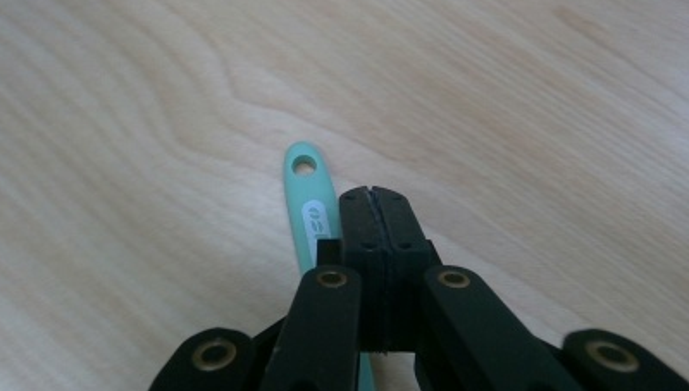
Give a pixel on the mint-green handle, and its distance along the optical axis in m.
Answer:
(305,214), 0.110 m

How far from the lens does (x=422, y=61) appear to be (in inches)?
5.42

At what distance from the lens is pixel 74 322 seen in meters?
0.11

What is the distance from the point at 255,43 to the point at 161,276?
0.288ft

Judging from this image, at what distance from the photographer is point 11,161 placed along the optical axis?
0.12 metres

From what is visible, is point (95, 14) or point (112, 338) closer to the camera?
point (112, 338)

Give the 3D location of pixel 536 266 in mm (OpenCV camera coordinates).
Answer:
(59, 22, 116)

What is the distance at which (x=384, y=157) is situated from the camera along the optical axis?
12.5 centimetres

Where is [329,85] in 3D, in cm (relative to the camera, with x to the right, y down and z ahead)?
(-0.5, -3.9, 13.3)

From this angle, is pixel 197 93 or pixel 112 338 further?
pixel 197 93

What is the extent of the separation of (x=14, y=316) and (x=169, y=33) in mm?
105

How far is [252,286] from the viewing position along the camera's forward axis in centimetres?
11.1

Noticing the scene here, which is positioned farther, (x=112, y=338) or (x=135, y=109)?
(x=135, y=109)

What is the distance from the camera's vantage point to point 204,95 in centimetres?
13.0

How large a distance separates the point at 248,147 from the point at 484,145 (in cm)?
8.0

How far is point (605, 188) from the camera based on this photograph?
125 mm

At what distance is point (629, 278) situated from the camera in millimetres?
116

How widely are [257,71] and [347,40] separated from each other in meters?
0.04
